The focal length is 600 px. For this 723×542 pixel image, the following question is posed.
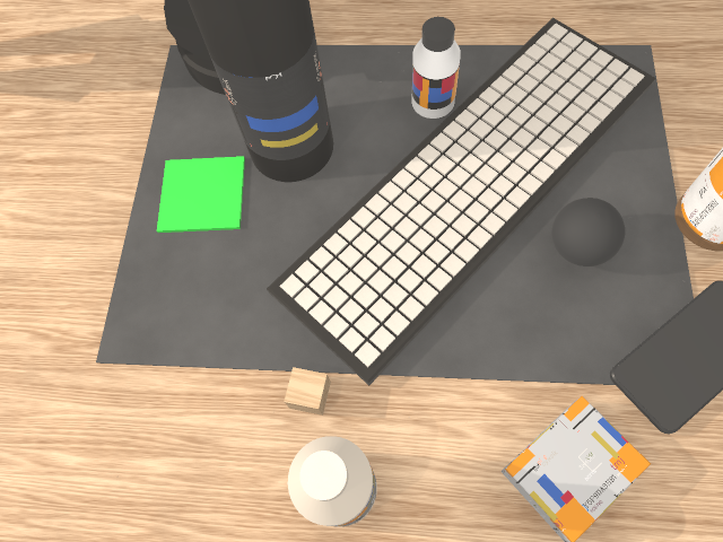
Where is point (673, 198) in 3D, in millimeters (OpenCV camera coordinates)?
(301, -70, 583)

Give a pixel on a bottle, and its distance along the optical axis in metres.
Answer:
(332, 482), 0.381 metres

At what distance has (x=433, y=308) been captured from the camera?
53.8 cm

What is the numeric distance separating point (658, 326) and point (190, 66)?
53.2 centimetres

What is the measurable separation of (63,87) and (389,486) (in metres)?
0.56

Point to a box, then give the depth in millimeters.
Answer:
(575, 470), 468 millimeters

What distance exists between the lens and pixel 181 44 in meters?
0.60

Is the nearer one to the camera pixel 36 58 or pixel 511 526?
pixel 511 526

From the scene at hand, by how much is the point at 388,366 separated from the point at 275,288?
0.12m

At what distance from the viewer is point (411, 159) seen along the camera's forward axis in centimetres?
60.1

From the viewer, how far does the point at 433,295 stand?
0.54m

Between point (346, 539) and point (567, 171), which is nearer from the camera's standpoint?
point (346, 539)

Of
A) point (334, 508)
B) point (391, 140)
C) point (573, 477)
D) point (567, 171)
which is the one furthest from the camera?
point (391, 140)

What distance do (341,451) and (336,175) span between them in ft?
0.99

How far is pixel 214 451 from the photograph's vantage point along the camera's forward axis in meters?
0.52

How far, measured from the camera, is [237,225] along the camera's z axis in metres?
0.59

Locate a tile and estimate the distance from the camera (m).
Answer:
(201, 194), 0.611 m

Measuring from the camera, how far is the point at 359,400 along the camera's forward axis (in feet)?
1.73

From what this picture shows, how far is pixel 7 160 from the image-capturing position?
0.65 m

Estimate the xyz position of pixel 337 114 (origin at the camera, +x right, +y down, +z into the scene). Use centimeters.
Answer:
(-2.6, -16.7, 64.6)

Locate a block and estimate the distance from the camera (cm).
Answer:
(307, 391), 50.2 cm
